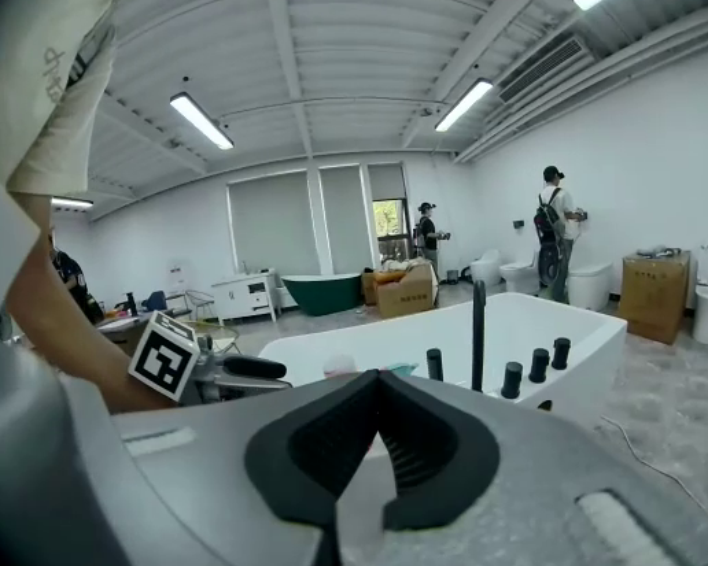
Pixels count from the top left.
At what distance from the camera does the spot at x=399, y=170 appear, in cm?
About 357.9 cm
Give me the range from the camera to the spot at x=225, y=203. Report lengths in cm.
About 342.4 cm
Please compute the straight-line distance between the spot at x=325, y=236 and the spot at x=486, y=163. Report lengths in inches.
About 129.2 in
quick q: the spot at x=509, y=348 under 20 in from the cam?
No
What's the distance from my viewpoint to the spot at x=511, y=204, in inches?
About 107.7 in
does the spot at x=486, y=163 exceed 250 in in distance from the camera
No
